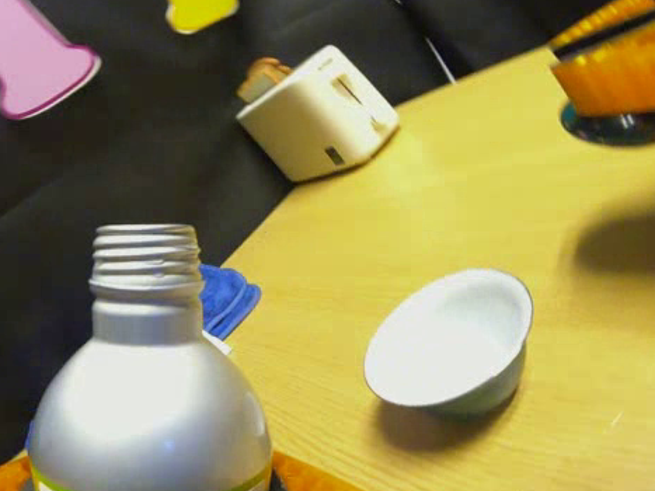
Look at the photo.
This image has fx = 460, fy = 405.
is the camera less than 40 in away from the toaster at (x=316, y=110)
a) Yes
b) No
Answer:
a
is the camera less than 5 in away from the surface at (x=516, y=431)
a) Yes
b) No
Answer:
b
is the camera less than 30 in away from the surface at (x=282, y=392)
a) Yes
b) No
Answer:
a
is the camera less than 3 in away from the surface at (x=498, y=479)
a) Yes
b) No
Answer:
b
